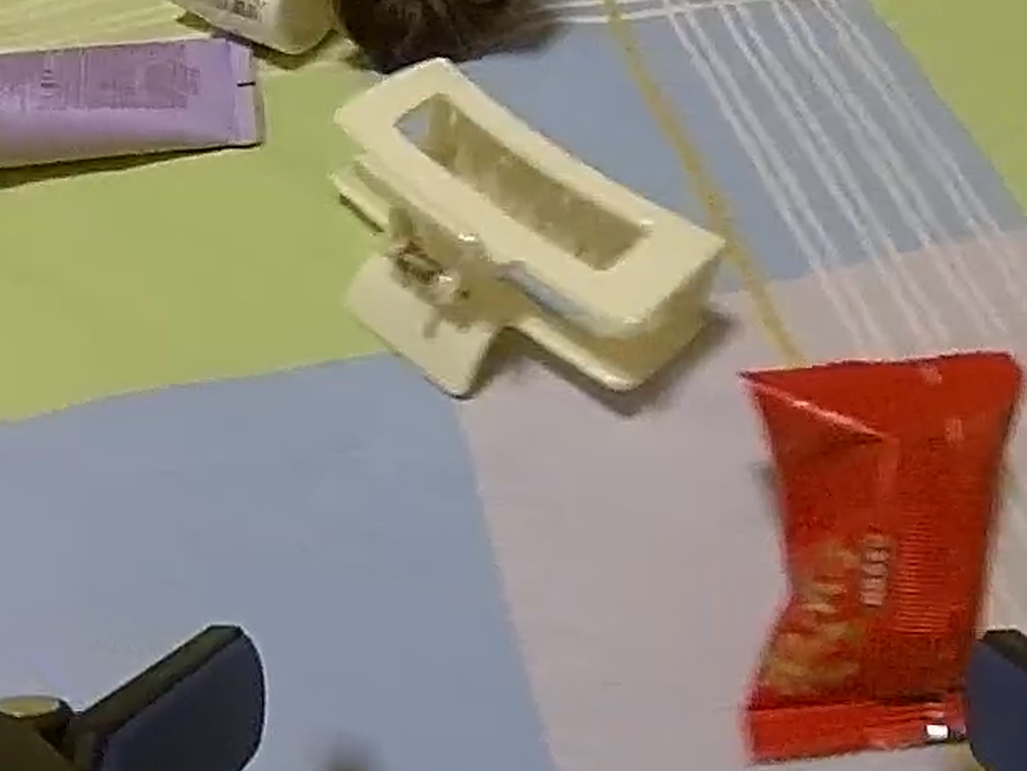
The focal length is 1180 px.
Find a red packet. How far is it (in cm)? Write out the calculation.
Position in the image: (882, 449)
Edge pixels: (884, 362), (884, 746)
Size in pixels = 746 − 362 = 384 px
Physical size ≈ 6.7 cm
Depth = focal length × physical size ÷ size in pixels = 1180 × 6.7 ÷ 384 = 20.6 cm
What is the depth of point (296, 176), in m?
0.271
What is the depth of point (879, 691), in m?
0.193
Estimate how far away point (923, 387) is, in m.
0.199
